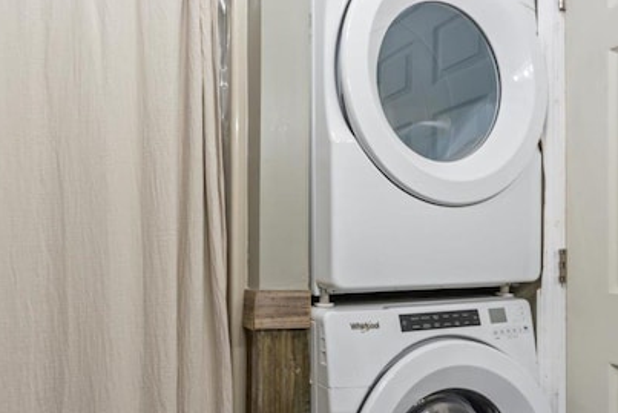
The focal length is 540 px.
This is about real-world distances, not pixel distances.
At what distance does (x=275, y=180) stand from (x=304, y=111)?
0.17 metres

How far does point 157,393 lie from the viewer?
1.10 metres

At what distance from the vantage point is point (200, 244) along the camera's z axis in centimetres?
118

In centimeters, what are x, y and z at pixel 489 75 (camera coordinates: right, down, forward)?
(44, -32, 145)

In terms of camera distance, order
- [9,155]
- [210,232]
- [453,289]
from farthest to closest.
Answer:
1. [453,289]
2. [210,232]
3. [9,155]

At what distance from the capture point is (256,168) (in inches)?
48.2

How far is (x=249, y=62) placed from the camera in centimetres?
128

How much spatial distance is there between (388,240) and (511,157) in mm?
389

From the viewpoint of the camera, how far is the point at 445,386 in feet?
4.00

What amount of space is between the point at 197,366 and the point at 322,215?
1.41 ft

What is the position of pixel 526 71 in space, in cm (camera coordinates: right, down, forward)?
(52, -32, 142)

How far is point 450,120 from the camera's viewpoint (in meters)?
1.41

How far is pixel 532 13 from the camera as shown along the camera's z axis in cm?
149

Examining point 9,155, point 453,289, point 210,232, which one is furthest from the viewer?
point 453,289

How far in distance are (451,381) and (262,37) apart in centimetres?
87

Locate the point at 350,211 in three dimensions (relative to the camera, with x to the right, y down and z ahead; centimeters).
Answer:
(8, 1, 117)

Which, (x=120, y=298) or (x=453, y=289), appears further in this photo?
(x=453, y=289)

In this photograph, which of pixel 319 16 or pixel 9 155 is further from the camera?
pixel 319 16

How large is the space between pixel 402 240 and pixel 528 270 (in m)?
0.38

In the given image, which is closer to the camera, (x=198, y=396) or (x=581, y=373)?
(x=198, y=396)

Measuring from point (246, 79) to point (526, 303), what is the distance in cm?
88

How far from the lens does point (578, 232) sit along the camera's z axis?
1403mm

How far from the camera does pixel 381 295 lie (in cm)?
133
